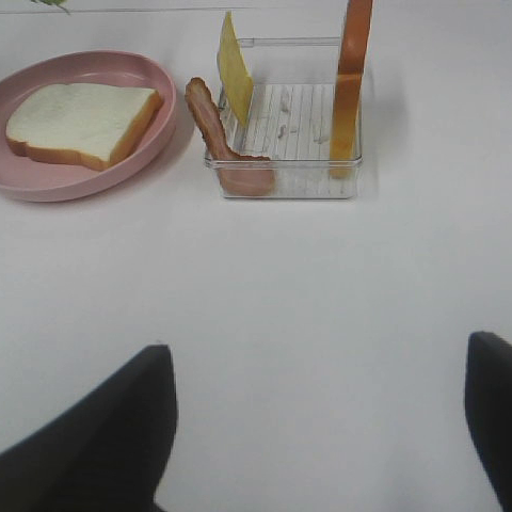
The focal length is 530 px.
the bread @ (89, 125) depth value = 50.3 cm
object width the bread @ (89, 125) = 13.2 cm
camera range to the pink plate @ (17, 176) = 49.2 cm
